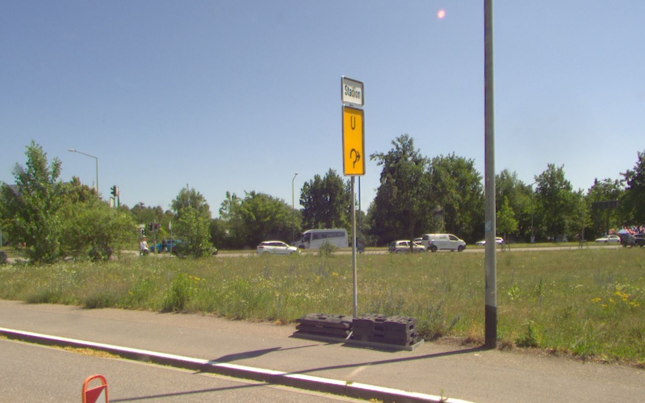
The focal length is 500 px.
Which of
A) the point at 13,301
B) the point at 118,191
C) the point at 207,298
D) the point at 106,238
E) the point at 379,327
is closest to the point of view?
the point at 379,327

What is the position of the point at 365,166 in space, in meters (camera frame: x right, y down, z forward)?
(0.63, -0.49, 7.34)

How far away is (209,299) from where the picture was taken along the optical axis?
33.2ft

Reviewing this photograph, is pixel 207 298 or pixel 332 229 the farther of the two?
pixel 332 229

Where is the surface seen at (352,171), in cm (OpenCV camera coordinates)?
(41, -39, 699)

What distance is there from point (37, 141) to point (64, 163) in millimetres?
1504

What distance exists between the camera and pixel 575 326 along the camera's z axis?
714 centimetres

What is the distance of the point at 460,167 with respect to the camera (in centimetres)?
7335

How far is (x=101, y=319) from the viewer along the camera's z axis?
911cm

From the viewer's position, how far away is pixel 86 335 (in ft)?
25.1

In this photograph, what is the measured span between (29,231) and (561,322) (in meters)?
23.7

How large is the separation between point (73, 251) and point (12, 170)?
4813 mm

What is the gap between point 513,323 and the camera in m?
6.84

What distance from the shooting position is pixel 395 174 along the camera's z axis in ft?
156

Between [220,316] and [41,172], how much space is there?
2017 centimetres

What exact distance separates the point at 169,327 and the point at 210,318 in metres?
0.94

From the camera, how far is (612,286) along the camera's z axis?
35.5 feet

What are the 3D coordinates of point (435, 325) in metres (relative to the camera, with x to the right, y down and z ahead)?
(1.61, 1.70, 6.98)

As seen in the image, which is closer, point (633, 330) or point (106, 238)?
point (633, 330)

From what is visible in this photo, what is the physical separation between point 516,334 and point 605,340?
3.48 ft

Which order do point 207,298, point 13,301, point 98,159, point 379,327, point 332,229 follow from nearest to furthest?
point 379,327 < point 207,298 < point 13,301 < point 98,159 < point 332,229

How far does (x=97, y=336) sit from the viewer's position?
300 inches

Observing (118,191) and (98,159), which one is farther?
(98,159)
